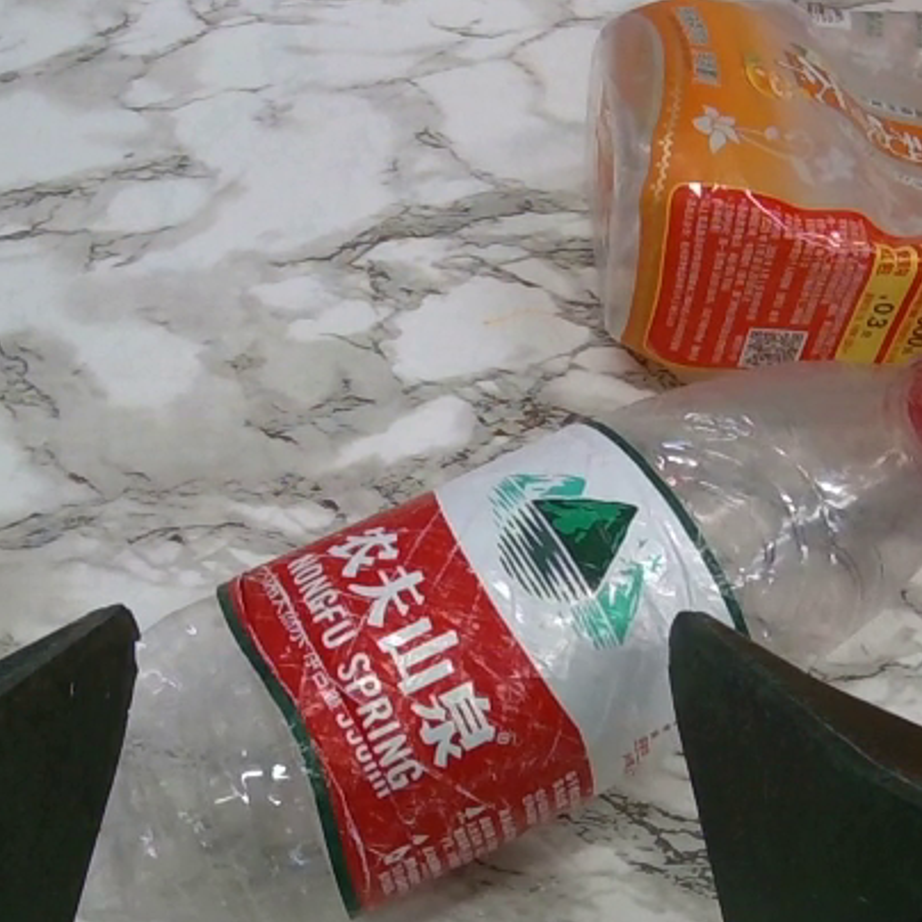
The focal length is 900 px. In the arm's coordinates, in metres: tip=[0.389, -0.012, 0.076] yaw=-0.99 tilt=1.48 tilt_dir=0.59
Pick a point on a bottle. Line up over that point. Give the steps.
Bottle: at (421, 685)
Spot straight below the gripper: (402, 649)
Offset right in the image ≈ 0.003 m
Offset up in the image ≈ -0.007 m
Image right, in the arm's axes = (cos(yaw), sin(yaw)) = (cos(-0.99), sin(-0.99)) = (0.549, -0.836)
Image up, in the arm's axes = (-sin(yaw), cos(yaw)) = (0.836, 0.549)
Move = offset right * image right + offset up * image up = 0.003 * (0.549, -0.836) + (-0.007) * (0.836, 0.549) = (-0.004, -0.006) m
New position = tip + move = (0.389, -0.012) + (-0.004, -0.006) = (0.385, -0.018) m
Length of the move = sqrt((-0.004)^2 + (-0.006)^2) = 0.007 m
Lined up before moving (within 0.02 m)? 0.007 < 0.02, so yes
